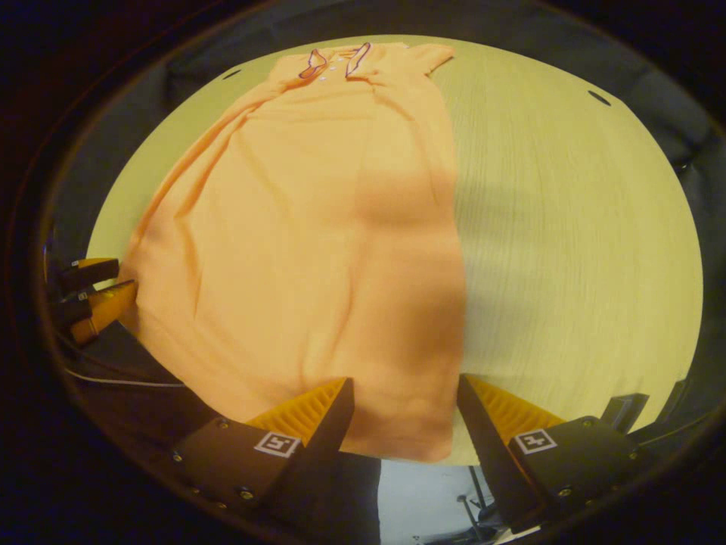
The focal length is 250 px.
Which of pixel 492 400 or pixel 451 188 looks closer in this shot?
pixel 492 400

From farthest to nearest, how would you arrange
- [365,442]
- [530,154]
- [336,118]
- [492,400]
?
[336,118], [530,154], [365,442], [492,400]

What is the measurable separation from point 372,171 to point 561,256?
5.94 inches

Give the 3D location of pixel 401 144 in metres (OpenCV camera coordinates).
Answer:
(0.025, -0.112, 0.161)

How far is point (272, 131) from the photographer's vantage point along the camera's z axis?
0.19 m

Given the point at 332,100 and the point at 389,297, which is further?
the point at 332,100

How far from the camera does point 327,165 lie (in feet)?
0.55

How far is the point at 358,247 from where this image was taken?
0.15 metres

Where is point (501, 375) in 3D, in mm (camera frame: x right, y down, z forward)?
(83, 73, 119)

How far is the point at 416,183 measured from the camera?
0.501ft

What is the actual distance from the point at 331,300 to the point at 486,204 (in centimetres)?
12.6

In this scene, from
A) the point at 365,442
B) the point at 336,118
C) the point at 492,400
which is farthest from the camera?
the point at 336,118

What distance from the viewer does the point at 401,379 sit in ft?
0.42

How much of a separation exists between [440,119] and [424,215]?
0.12 meters

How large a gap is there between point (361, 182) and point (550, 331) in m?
0.17

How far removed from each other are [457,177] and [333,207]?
91 mm

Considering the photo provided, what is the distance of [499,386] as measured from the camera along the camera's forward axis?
118mm

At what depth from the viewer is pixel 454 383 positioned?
124 millimetres

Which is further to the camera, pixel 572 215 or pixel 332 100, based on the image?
pixel 332 100

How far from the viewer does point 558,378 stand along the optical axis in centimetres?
10.9

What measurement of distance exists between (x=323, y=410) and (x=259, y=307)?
8.6 cm

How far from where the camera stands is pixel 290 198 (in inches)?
6.48

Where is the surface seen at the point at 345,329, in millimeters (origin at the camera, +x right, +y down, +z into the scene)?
(-11, 38, 140)
